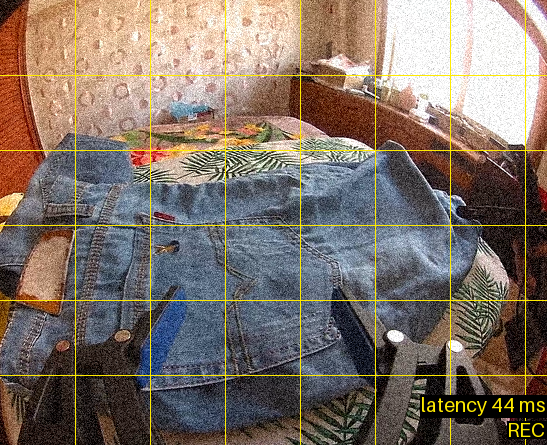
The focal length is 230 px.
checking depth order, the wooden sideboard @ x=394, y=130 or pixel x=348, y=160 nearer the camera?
Pixel x=348, y=160
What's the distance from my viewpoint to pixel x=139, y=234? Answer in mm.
About 169 millimeters
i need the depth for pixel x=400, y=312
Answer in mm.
About 156 millimeters
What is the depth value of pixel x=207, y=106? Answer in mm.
About 1776 millimeters
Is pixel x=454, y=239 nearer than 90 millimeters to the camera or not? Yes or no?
No
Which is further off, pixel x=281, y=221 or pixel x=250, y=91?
Pixel x=250, y=91
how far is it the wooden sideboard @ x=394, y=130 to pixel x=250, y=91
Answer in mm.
About 1289 millimeters
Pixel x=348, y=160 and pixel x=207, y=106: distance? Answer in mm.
About 1784 millimeters
